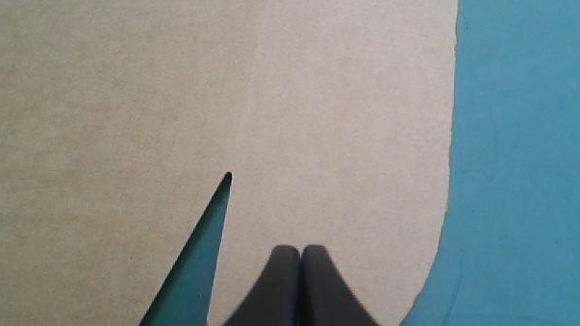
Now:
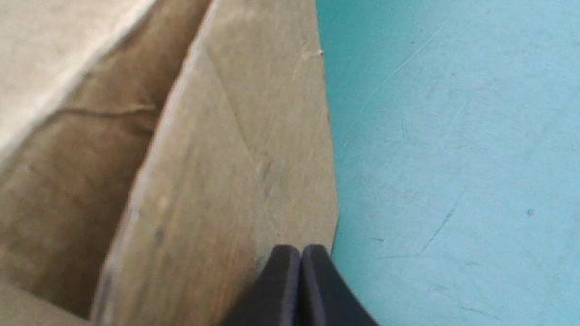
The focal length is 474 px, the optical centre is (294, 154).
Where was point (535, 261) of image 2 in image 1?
out of view
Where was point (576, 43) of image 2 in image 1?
out of view
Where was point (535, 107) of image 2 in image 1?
out of view
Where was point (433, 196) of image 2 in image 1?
out of view
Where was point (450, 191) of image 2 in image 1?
out of view
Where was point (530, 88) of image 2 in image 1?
out of view
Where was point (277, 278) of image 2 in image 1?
on the gripper
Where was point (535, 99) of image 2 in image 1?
out of view
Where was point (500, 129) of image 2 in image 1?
out of view
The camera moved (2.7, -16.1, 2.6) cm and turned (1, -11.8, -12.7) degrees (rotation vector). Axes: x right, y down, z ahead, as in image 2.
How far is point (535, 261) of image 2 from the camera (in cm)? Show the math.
In image 1: out of view, so can't triangulate
Depth ~ 22.6 cm
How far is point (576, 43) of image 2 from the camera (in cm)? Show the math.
In image 1: out of view, so can't triangulate
Depth ~ 26.4 cm
